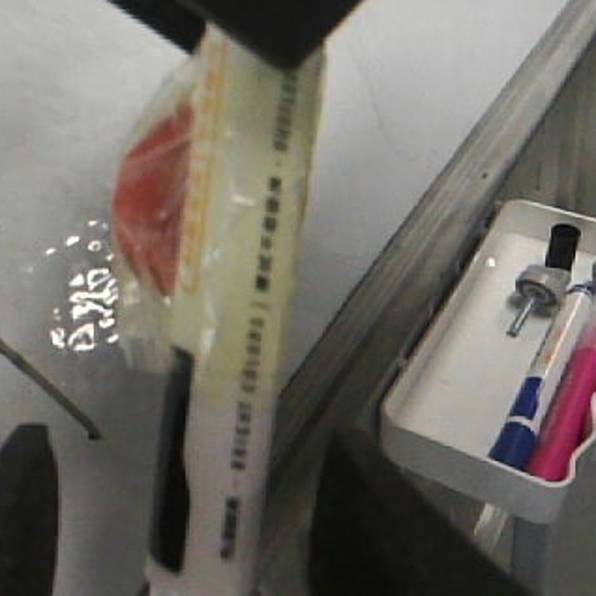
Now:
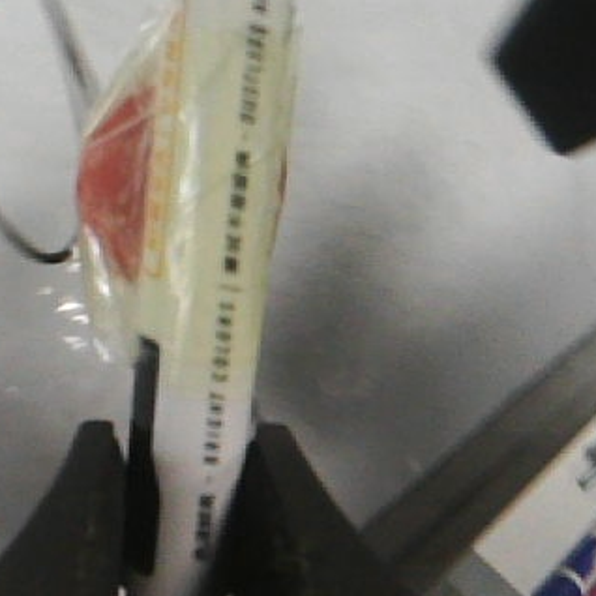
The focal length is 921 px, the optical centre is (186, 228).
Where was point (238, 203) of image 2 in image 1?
moved
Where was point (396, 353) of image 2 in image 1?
hidden
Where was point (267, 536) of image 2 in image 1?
on the gripper
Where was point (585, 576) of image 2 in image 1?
[533, 415]
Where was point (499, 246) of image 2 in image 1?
hidden
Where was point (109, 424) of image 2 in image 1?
on the gripper
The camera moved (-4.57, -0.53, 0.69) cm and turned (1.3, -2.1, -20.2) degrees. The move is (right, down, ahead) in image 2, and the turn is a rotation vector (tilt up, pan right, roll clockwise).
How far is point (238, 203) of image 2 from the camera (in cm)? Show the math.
Same point in image 1: it moved, so can't triangulate
Estimated depth ~ 11.2 cm
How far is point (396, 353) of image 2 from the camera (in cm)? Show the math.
Same point in image 1: hidden, so can't triangulate
Estimated depth ~ 25.0 cm
